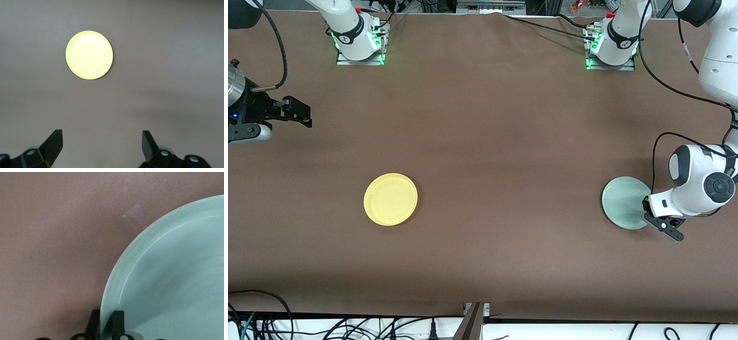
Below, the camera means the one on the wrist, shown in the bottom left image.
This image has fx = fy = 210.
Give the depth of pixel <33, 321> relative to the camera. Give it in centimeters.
It's roughly 17.1 centimeters from the lens.
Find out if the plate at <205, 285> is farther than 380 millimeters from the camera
No.
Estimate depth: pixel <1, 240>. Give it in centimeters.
Pixel <1, 240> sits about 16.1 centimeters away.
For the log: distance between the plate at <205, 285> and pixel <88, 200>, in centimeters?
My estimate is 10.6 centimeters.
